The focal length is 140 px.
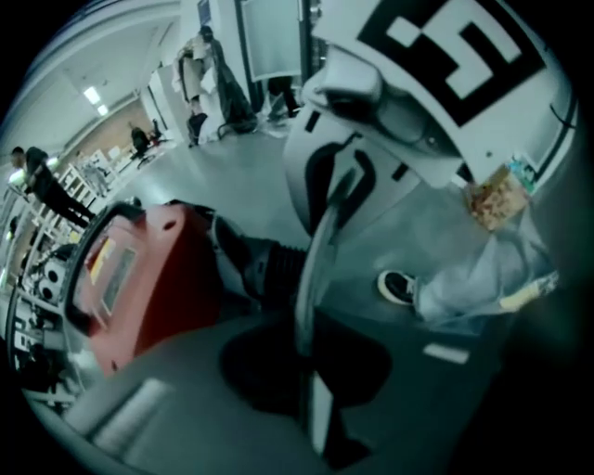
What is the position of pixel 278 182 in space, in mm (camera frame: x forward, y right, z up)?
(761, -110, 310)

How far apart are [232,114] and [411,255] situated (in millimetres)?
1955

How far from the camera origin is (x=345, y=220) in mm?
115

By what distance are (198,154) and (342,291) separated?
1.685 m

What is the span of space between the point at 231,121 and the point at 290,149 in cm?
176.9

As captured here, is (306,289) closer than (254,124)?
Yes

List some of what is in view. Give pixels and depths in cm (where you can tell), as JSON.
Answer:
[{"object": "red vacuum cleaner", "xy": [139, 278]}, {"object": "thin grey sheet", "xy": [316, 250], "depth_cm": 8.8}]

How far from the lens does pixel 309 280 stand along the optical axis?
0.272 ft

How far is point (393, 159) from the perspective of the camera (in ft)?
0.268

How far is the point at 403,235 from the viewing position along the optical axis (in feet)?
1.795

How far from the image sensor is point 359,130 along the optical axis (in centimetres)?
7.5

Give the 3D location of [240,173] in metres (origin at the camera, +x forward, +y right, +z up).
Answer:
(0.841, -0.378, 0.415)

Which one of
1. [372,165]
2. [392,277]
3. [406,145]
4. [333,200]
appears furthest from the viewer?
[392,277]

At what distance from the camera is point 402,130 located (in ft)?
0.194

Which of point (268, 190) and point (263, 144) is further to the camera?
point (263, 144)

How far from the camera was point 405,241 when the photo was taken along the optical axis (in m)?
0.529

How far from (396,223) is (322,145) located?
0.667 metres

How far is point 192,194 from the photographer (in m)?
0.766
